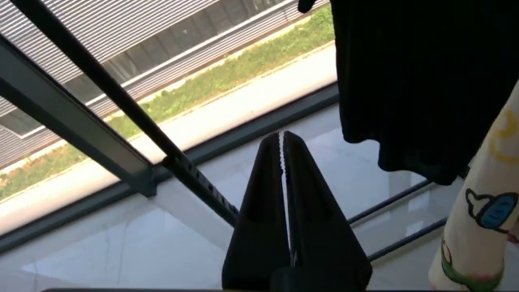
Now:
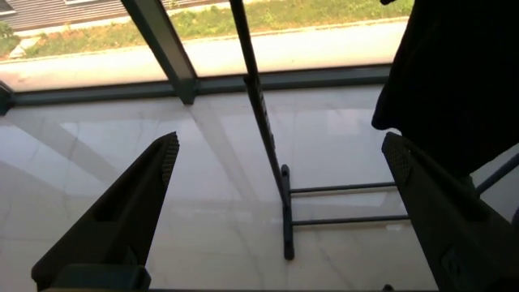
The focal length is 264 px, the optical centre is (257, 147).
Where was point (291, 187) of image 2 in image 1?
hidden
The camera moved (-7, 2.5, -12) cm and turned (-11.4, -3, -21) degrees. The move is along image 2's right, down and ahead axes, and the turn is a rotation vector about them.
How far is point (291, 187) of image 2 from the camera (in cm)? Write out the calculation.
Same point in image 1: hidden, so can't triangulate
Estimated depth ≈ 109.0 cm
